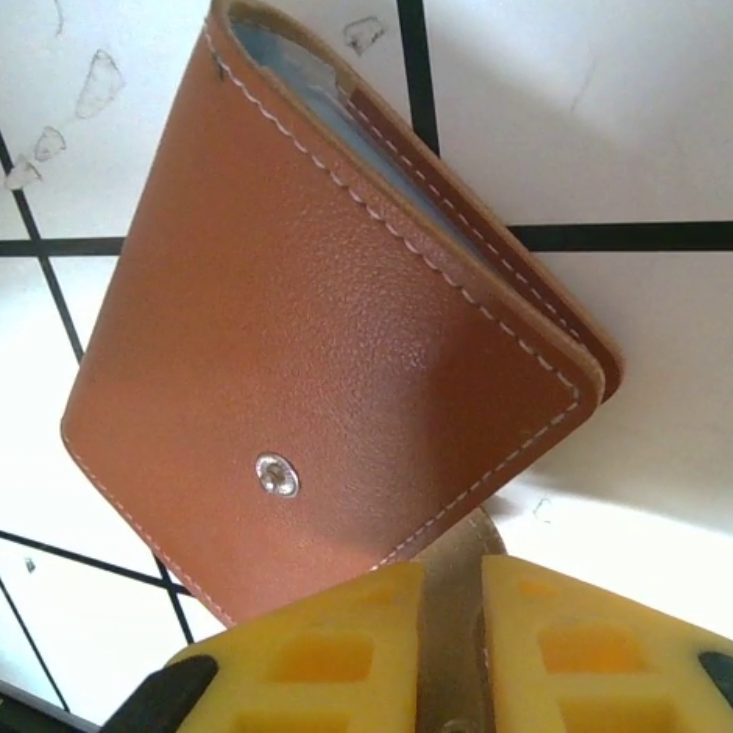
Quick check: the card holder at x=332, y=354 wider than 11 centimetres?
Nope.
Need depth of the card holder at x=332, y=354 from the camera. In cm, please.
8.6 centimetres.
